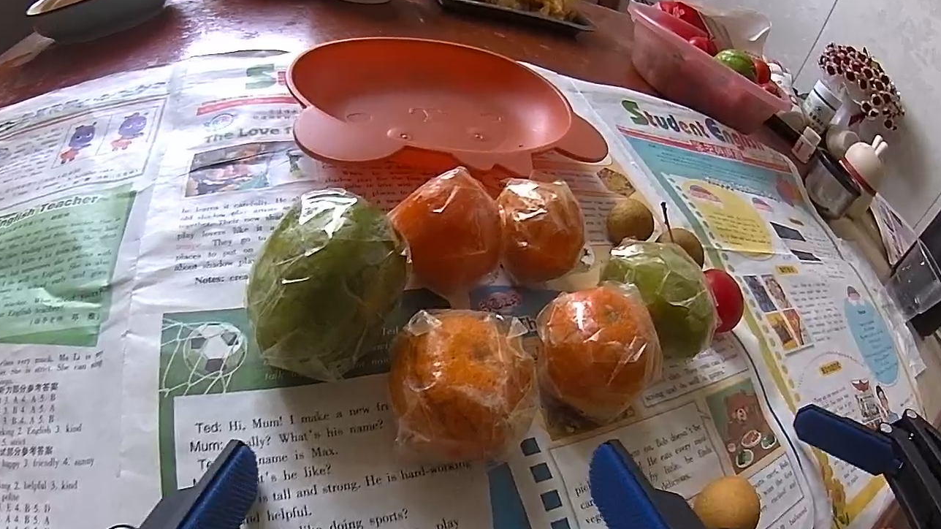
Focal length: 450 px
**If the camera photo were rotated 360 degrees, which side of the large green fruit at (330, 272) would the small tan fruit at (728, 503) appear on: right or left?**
right

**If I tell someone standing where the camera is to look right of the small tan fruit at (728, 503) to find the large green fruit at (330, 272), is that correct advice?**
no

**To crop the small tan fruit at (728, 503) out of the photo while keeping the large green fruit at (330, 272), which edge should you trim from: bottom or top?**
bottom

